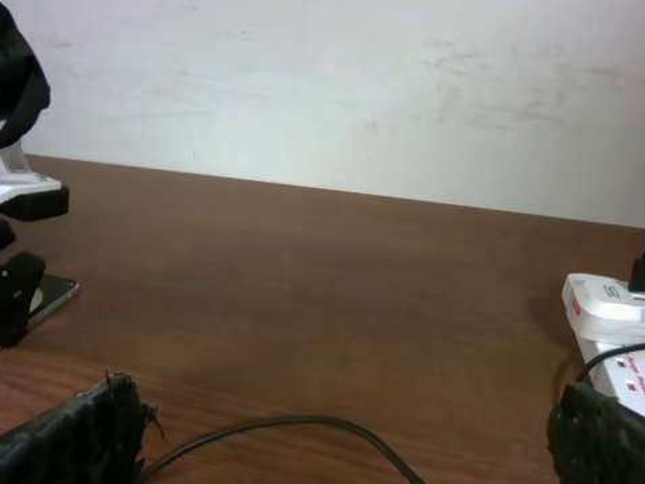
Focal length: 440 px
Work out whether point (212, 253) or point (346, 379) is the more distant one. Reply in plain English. Comparing how far point (212, 253) and point (346, 379) are from the camera, the farther is point (212, 253).
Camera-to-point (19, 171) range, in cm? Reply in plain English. Looking through the camera, point (19, 171) is about 36.1 cm away.
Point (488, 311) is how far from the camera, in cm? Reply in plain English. Point (488, 311) appears at a camera distance of 40.4 cm.
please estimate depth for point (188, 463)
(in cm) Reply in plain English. Point (188, 463) has a depth from the camera of 27.0 cm.
